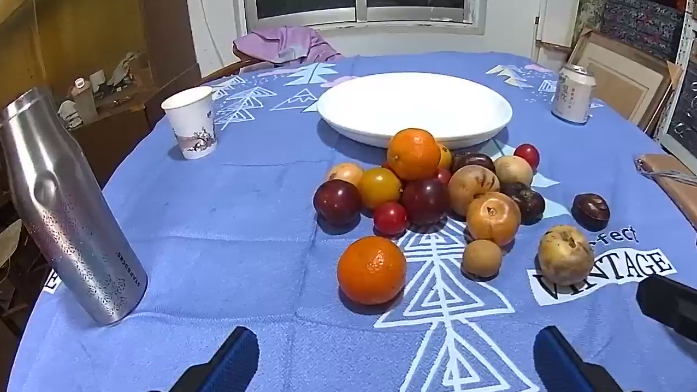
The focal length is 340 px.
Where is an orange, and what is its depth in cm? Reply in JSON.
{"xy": [371, 269], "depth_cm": 20.7}
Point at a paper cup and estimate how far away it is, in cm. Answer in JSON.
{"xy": [189, 110], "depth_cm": 33.8}
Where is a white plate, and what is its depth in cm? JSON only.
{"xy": [368, 110], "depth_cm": 45.5}
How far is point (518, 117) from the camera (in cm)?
47.6
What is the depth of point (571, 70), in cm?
43.1
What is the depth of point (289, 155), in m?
0.378
